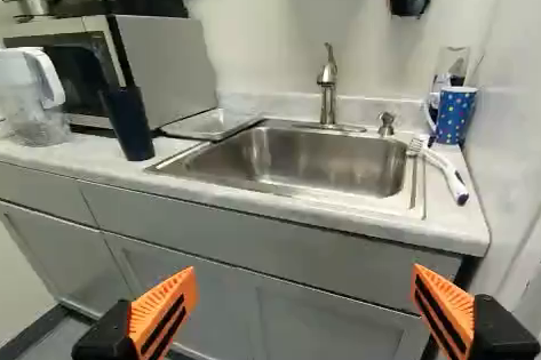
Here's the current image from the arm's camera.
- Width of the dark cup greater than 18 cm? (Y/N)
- N
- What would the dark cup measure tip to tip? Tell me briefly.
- It's 16.2 cm long.
